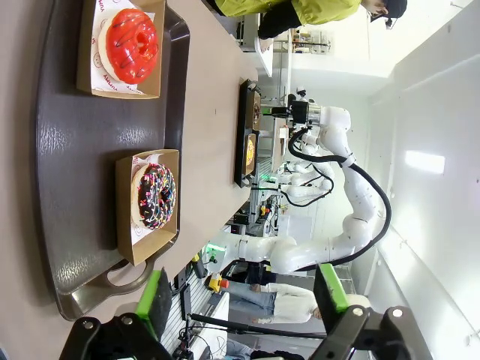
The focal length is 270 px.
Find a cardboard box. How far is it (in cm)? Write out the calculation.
Position in the image: (133, 251)
Edge pixels: (147, 151), (147, 257)
Size in the image = 257 - 151 = 106 px
Physical size ~ 14.7 cm
Distance from the camera = focal length * physical size / size in the image = 270 * 14.7 / 106 = 37.4 cm
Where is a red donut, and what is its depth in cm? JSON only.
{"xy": [129, 49], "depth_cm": 25.2}
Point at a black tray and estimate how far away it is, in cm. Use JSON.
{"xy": [87, 131], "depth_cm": 26.3}
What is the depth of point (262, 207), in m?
2.847
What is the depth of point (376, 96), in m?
4.123
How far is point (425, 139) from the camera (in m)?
2.463
